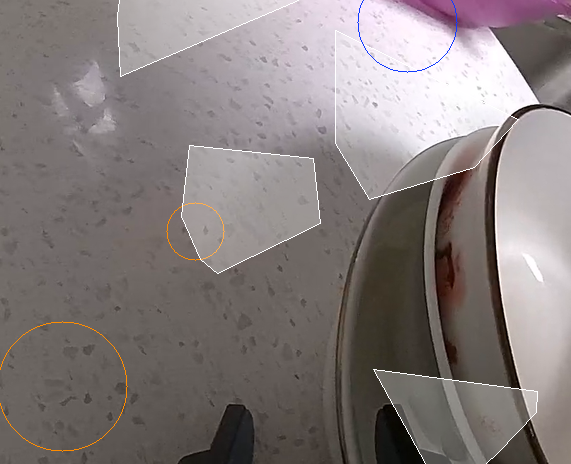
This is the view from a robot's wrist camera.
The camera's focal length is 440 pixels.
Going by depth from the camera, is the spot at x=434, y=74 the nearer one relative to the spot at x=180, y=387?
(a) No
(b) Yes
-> (a)
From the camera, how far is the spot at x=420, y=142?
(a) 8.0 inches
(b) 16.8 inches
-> (a)
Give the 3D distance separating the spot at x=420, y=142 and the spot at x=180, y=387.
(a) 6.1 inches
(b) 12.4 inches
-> (a)
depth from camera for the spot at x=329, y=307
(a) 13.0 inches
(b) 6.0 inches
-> (b)
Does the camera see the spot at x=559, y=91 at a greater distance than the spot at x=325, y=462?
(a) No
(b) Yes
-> (b)
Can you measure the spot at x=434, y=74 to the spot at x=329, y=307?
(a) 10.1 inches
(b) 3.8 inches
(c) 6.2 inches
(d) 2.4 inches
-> (c)
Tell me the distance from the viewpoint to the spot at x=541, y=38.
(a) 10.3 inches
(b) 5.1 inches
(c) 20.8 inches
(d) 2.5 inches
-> (c)
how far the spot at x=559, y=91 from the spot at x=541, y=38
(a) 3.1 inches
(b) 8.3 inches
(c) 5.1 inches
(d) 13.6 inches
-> (c)
